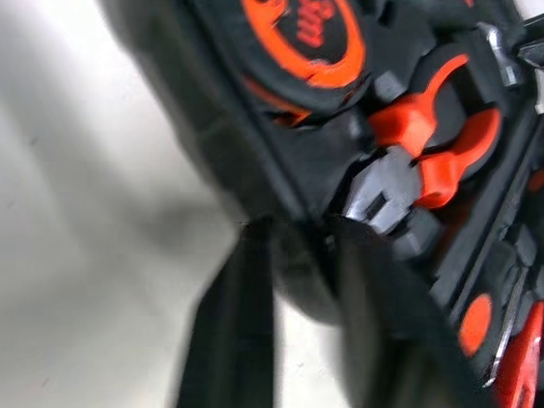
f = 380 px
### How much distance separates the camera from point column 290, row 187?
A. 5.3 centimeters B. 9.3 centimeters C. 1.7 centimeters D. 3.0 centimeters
B. 9.3 centimeters

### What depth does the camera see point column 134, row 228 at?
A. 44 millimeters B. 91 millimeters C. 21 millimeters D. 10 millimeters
B. 91 millimeters

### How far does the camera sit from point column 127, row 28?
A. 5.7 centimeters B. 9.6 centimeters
B. 9.6 centimeters

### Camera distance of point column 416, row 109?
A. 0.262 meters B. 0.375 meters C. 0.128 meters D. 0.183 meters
C. 0.128 meters

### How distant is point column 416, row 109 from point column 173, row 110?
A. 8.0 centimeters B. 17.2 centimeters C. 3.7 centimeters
A. 8.0 centimeters

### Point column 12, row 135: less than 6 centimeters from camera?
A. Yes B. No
B. No

